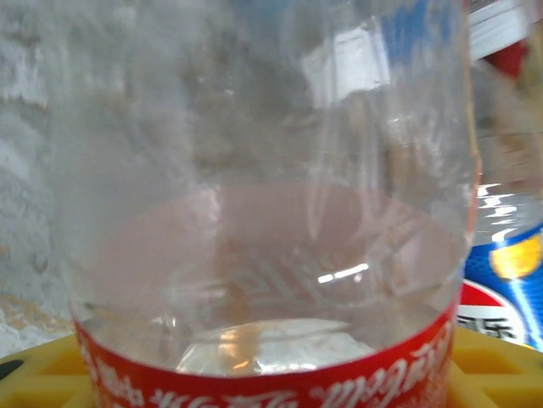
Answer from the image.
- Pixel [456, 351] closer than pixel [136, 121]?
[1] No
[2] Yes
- [2] Yes
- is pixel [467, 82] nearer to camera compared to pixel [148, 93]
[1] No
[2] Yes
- [1] No
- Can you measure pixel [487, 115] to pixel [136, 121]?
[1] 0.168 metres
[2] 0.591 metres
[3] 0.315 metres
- [1] 0.168 metres
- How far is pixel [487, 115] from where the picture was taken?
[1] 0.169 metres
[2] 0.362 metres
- [1] 0.169 metres
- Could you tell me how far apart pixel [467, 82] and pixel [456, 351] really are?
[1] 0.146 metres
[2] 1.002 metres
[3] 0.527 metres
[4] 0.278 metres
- [1] 0.146 metres
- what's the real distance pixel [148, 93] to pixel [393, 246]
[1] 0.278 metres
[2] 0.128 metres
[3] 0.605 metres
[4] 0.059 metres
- [2] 0.128 metres
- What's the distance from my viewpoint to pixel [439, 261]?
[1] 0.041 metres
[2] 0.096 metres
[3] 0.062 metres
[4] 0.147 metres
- [4] 0.147 metres
